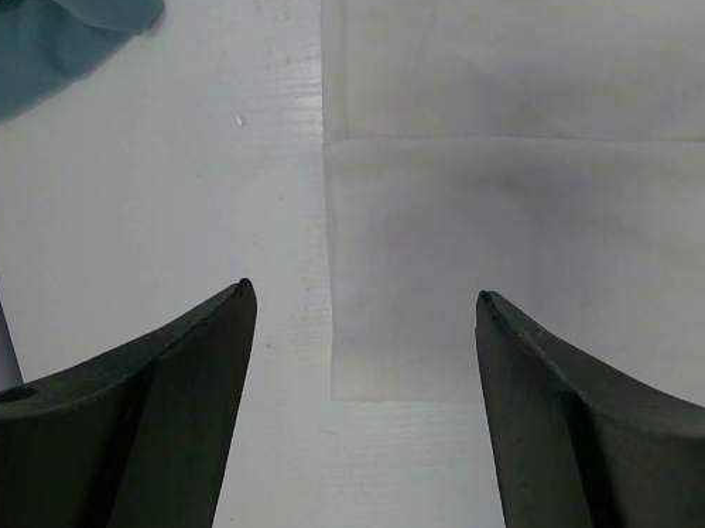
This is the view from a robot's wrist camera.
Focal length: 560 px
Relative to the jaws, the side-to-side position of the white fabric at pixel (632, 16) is 10.8 centimetres right.
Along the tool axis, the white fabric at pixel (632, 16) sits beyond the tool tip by 13.9 centimetres.
